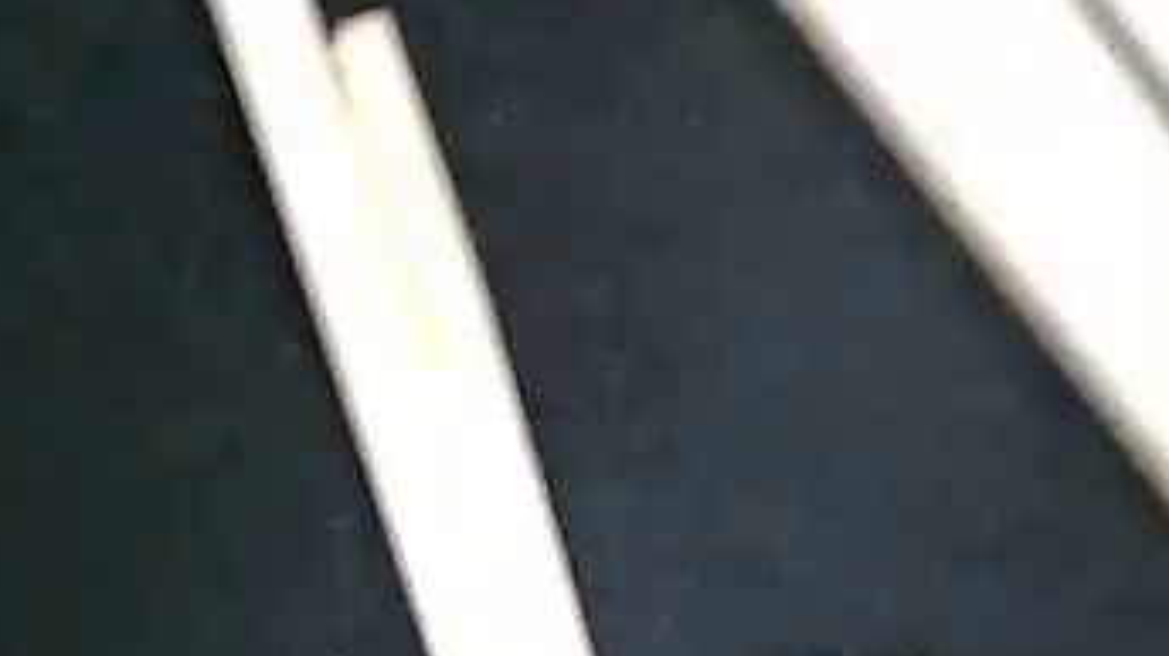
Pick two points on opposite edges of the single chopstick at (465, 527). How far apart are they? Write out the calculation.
True size ≈ 1.3 cm
Edges: (393, 552), (548, 500)
Size in pixels = √((548 - 393)² + (552 - 500)²) = 163 px
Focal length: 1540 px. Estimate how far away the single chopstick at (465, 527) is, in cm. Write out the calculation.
Depth = focal length · true size / size in pixels = 1540 · 1.3 / 163 = 12.3 cm
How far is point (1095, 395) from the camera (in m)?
0.117
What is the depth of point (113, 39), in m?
0.104
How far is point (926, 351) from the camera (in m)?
0.115
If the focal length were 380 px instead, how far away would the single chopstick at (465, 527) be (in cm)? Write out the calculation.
Depth = focal length · true size / size in pixels = 380 · 1.3 / 163 = 3.0 cm
